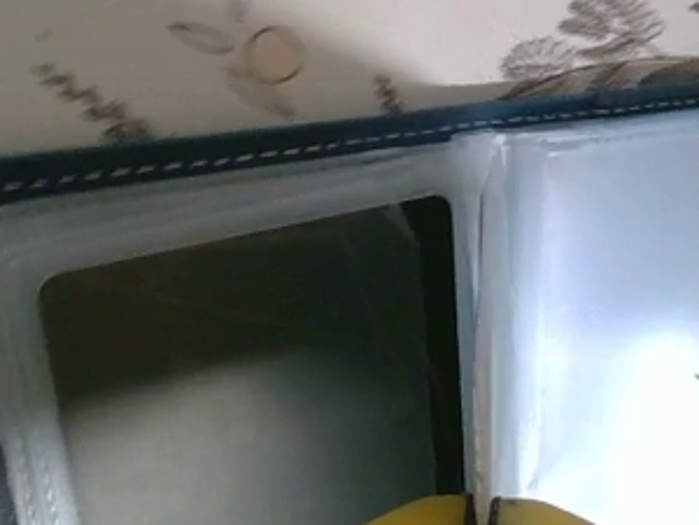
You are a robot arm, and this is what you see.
Taking depth into account, point (x=22, y=250) and point (x=579, y=442) are 3 inches apart.
The straight-line distance between point (x=159, y=299) and point (x=683, y=360) is 3 inches.
The distance between the lens and point (x=22, y=250) is 4 inches.
Point (x=161, y=201) lies at roughly 5 inches from the camera.
In the real scene, point (x=304, y=8) and point (x=513, y=493) are separated by 3 inches, point to point.
Between point (x=683, y=360) and point (x=304, y=8), the more distant from the lens is point (x=683, y=360).
